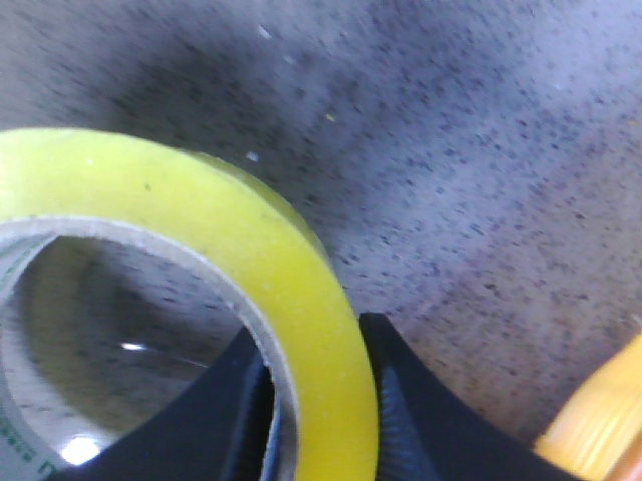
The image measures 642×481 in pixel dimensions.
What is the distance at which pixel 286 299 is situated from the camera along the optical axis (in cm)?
8.4

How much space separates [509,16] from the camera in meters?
0.172

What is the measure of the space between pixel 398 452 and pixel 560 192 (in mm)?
135

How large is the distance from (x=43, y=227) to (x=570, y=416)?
162 mm

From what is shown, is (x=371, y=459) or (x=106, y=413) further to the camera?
(x=106, y=413)

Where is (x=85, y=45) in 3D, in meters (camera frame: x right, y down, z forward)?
(-0.073, -0.058, 0.157)

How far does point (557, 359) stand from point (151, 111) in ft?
0.541

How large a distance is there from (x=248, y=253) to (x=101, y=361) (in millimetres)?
97

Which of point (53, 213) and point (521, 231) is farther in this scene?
point (521, 231)

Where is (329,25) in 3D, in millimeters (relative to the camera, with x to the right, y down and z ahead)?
(4, -68, 165)

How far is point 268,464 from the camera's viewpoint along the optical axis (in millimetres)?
93

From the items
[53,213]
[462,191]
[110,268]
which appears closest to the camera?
[53,213]

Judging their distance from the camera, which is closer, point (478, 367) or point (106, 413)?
point (106, 413)

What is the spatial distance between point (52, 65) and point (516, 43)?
6.03 inches

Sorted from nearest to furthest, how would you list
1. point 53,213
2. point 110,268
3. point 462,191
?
1. point 53,213
2. point 110,268
3. point 462,191

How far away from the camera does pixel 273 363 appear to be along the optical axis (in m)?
0.085

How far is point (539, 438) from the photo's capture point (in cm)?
17.5

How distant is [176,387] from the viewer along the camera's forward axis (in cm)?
15.8

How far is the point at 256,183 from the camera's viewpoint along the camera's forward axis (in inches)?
6.16

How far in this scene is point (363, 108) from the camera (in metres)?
0.168

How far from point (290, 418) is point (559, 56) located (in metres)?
0.157

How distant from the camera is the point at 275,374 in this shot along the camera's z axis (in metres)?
0.085

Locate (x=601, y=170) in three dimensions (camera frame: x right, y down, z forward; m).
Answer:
(0.102, -0.021, 0.179)
